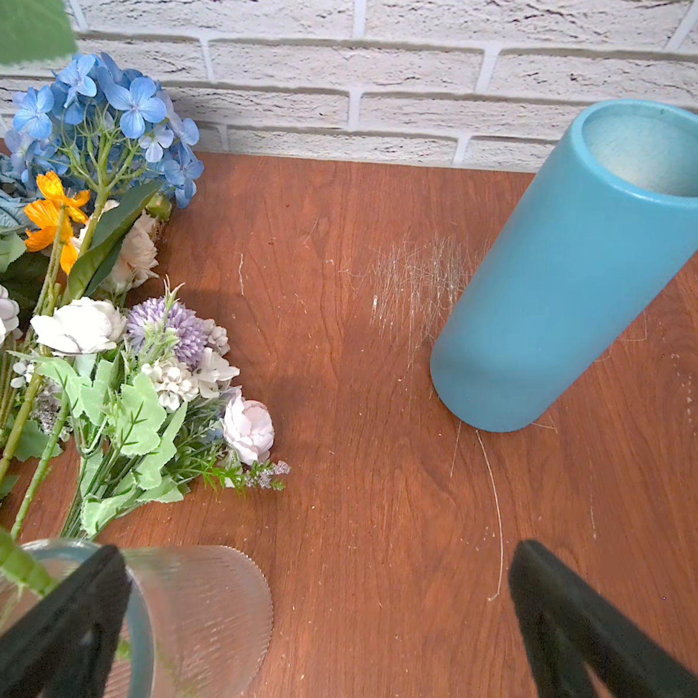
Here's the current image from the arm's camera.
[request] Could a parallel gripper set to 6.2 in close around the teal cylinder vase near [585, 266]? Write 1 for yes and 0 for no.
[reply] 1
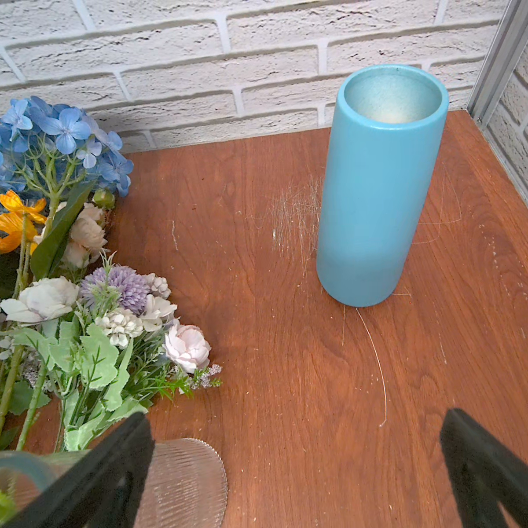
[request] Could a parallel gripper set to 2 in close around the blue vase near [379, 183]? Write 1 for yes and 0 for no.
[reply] 0
